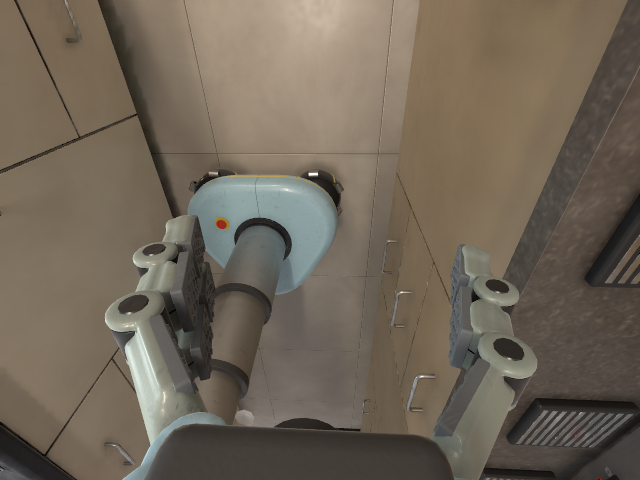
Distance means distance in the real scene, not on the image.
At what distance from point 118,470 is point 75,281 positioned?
0.616m

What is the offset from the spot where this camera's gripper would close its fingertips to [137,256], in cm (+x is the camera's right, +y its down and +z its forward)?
(-6.9, -0.3, -3.9)

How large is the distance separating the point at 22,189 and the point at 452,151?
0.855 m

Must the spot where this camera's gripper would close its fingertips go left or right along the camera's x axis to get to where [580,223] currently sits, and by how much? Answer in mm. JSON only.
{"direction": "right", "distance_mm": 215}

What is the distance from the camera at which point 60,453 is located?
0.710m

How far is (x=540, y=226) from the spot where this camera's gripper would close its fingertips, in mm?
237

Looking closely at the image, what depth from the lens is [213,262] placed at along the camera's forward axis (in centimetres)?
143.2

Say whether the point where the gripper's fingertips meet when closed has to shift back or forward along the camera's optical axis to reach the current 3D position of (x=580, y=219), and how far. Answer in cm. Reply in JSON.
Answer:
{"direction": "forward", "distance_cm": 10.4}

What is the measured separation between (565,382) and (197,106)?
1.171 meters

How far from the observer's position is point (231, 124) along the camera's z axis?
1.057 m

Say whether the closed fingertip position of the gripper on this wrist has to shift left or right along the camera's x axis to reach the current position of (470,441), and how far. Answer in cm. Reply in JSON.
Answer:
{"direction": "right", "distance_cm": 3.0}

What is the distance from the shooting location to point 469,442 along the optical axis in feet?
0.222

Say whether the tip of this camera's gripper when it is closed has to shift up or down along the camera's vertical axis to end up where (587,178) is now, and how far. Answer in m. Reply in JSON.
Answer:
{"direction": "up", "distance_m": 0.056}

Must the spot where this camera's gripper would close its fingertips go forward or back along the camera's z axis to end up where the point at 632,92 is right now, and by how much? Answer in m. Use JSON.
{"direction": "forward", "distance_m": 0.049}

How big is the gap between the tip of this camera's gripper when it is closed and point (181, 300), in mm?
71

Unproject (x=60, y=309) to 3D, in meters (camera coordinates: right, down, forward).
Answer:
(-0.612, 0.164, 0.704)

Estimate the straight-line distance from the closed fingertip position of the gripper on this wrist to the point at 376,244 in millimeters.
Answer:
1205

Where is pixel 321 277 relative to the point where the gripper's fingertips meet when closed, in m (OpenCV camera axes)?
(0.003, 0.174, 1.308)

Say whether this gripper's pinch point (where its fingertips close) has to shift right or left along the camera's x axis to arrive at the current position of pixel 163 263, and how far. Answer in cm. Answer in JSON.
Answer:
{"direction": "left", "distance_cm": 5.9}

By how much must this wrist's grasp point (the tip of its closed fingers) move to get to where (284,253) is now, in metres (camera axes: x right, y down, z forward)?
(-0.122, 0.036, 0.846)
